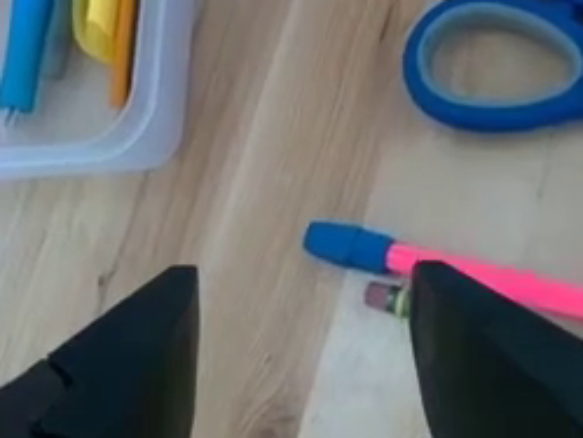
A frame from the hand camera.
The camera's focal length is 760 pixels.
[request] Can you tell how far the spot at 15,387 is from the camera?
(A) 68 millimetres (B) 101 millimetres
[reply] (A) 68 millimetres
[request] Estimate the distance that separates the spot at 389,83 and the spot at 160,120.
(A) 68 millimetres (B) 20 millimetres (C) 37 millimetres
[reply] (A) 68 millimetres
[request] Compare the spot at 146,223 with the spot at 146,427: which one is closer to the camera?
(A) the spot at 146,223 (B) the spot at 146,427
[reply] (B) the spot at 146,427
[request] If I drew a straight line from the spot at 146,427 to the spot at 211,317, how long would it be?
(A) 152 millimetres (B) 82 millimetres (C) 44 millimetres (D) 24 millimetres
[reply] (A) 152 millimetres
[request] Give the depth of the spot at 141,251 relative to the camera.
(A) 395 millimetres (B) 240 millimetres (C) 1073 millimetres (D) 651 millimetres
[reply] (B) 240 millimetres
[request] Compute the depth of the spot at 389,83 in camera coordinates.
(A) 358 millimetres (B) 582 millimetres (C) 135 millimetres (D) 220 millimetres
[reply] (D) 220 millimetres
[request] How far away from the viewer does the spot at 211,317 sit?
(A) 225 millimetres (B) 150 millimetres
[reply] (A) 225 millimetres
[request] Give me the range from the camera to the spot at 160,120.
(A) 112 millimetres (B) 56 millimetres (C) 28 millimetres (D) 223 millimetres
[reply] (D) 223 millimetres
